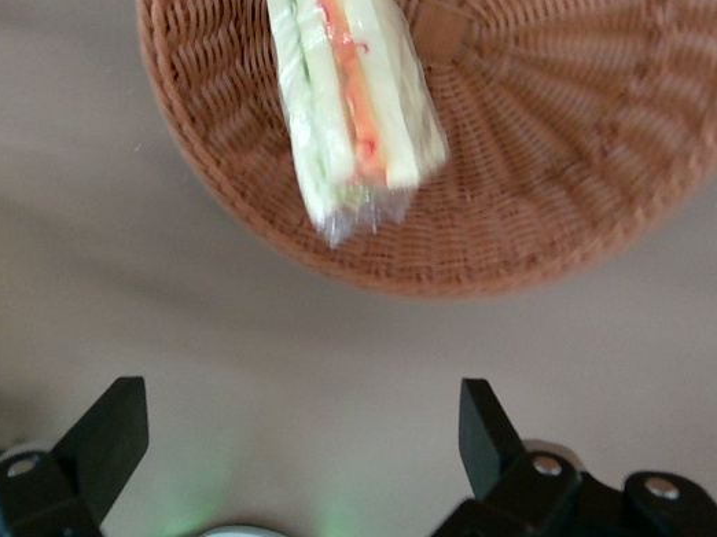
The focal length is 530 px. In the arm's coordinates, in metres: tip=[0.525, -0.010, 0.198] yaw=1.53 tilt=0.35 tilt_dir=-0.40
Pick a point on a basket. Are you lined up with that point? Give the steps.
Basket: at (565, 84)
Where the gripper would land: (364, 151)
Gap right in the image ≈ 0.110 m
Gap up in the image ≈ 0.048 m
Image right, in the arm's axes = (cos(yaw), sin(yaw)) = (cos(1.53), sin(1.53)) = (0.041, 0.999)
Image up, in the arm's axes = (-sin(yaw), cos(yaw)) = (-0.999, 0.041)
Move = gap right × image right + gap up × image up = 0.110 × (0.041, 0.999) + 0.048 × (-0.999, 0.041) = (-0.043, 0.112) m
Target = tip + move = (0.525, -0.010) + (-0.043, 0.112) = (0.482, 0.102) m
Length of the move = √((-0.043)² + 0.112²) = 0.120 m
Lined up (within 0.02 m)? 0.120 ≥ 0.02, so no
